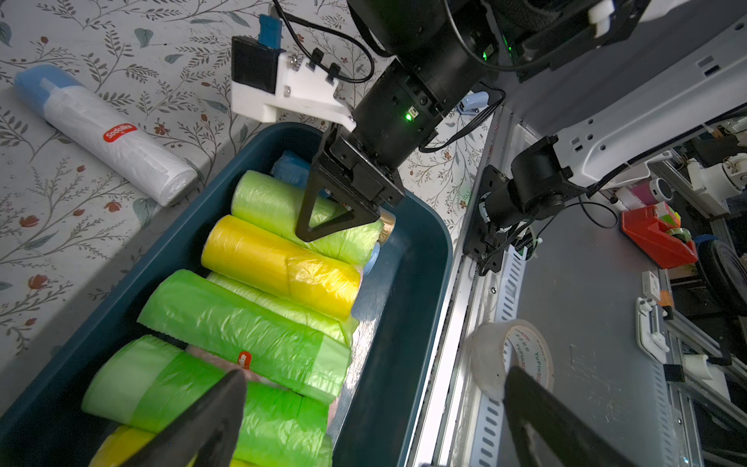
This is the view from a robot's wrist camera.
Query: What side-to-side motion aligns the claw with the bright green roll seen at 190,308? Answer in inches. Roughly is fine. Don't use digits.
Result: Left five inches.
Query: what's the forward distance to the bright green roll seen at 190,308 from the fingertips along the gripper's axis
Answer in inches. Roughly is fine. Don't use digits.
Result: Three inches.
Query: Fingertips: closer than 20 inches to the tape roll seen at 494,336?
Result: Yes.
